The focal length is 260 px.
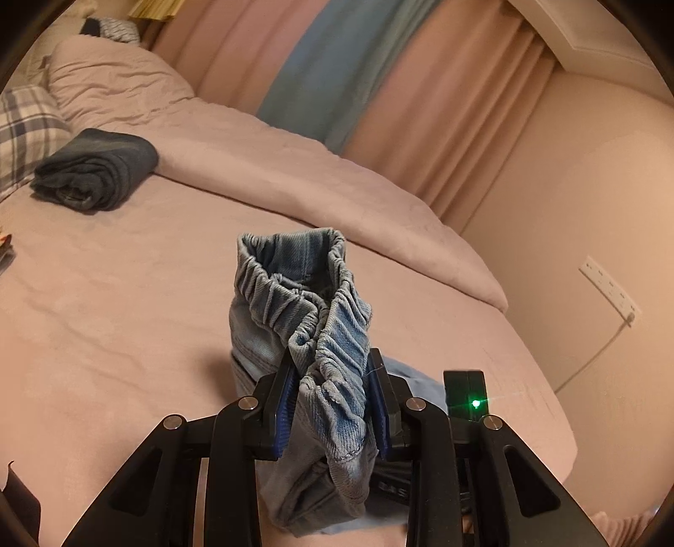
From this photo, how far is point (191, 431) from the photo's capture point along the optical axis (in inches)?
2.51

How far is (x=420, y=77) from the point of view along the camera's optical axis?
0.881m

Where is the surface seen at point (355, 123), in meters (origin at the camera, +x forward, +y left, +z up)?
(1.029, -0.095, 0.743)

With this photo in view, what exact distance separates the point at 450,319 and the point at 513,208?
107.3 cm

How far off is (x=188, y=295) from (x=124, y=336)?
91 mm

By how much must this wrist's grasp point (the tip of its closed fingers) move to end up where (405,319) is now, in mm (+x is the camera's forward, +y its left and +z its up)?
(303, -121, -25)

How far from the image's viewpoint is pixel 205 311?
0.246 metres

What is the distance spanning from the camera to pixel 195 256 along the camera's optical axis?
0.300 metres

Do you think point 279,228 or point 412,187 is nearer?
point 279,228

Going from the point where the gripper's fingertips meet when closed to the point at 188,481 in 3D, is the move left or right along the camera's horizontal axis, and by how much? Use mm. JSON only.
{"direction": "left", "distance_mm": 43}

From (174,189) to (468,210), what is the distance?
153.7 centimetres

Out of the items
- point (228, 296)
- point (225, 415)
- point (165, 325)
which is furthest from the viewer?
point (228, 296)

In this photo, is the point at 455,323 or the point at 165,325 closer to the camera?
the point at 165,325

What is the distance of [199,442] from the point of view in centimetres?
6.0

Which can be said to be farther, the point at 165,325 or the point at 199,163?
the point at 199,163

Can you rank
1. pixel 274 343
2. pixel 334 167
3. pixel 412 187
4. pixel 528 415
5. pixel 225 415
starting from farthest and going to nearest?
pixel 412 187 > pixel 334 167 > pixel 528 415 > pixel 274 343 > pixel 225 415

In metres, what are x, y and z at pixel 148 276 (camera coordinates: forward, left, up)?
(0.233, 0.206, 0.010)

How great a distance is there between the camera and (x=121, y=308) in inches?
7.36

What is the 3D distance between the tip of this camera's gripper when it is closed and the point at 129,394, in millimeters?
164

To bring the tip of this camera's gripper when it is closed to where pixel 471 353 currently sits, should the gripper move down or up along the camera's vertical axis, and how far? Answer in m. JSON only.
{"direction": "down", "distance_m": 0.100}

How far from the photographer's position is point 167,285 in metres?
0.241

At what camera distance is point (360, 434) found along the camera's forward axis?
8.7 cm

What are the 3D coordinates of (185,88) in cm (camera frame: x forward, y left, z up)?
(69.7, 61.2, 80.3)

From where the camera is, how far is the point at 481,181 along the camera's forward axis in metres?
1.280

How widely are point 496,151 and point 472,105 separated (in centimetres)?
32.1

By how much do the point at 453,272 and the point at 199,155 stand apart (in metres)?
0.683

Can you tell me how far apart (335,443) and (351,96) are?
124.8cm
